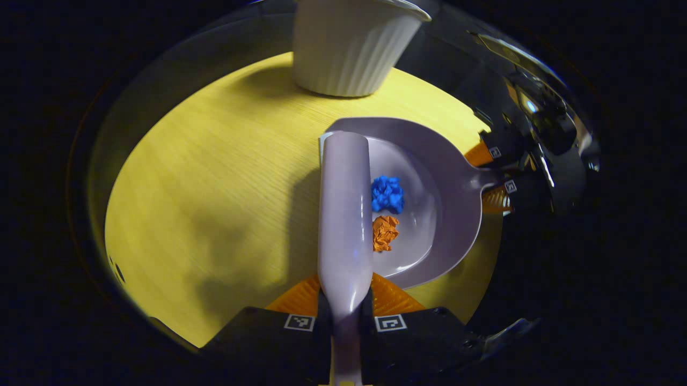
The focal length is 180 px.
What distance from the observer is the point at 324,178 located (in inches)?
4.95

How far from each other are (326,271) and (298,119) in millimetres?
208

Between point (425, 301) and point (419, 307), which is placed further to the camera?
point (425, 301)

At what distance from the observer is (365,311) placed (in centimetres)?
7.9

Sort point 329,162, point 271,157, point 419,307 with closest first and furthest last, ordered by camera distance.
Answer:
point 419,307, point 329,162, point 271,157

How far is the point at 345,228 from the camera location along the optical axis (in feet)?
0.360

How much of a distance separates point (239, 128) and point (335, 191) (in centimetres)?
18.1

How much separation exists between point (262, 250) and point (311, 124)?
0.601 feet

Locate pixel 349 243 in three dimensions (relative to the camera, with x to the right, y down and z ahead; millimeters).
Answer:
(4, 34, 106)

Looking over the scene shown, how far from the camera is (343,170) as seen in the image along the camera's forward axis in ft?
0.405

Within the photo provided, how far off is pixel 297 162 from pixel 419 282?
0.621 feet

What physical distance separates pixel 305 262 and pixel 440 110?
1.174 feet

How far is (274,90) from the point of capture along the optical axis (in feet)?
0.720

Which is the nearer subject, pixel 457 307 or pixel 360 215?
pixel 360 215

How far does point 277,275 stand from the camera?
0.148 m

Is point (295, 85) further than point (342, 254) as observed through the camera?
Yes

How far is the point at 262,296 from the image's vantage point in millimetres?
138

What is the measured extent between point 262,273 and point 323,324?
0.109 metres

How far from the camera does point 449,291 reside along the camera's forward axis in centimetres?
17.1

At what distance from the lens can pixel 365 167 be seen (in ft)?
0.423

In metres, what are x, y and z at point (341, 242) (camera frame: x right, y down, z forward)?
(-0.001, 0.034, 0.106)

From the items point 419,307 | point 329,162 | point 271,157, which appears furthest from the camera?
point 271,157

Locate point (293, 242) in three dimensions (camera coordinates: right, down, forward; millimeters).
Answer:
(-50, 52, 160)
